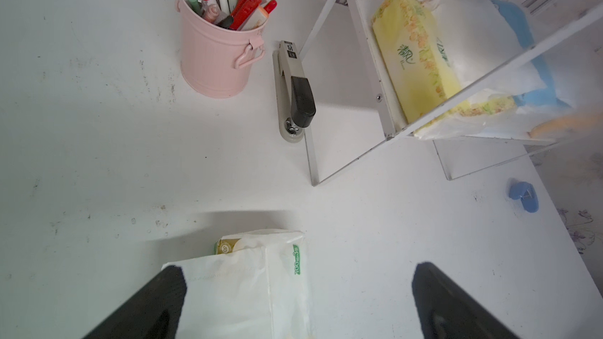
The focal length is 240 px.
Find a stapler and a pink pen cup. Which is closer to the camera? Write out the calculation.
Stapler: at (292, 85), depth ~ 32.6 cm
Pink pen cup: at (218, 51), depth ~ 26.0 cm
Depths: 26.0 < 32.6
Closer: pink pen cup
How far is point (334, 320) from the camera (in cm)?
27.9
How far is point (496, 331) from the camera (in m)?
0.061
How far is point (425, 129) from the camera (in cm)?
19.4
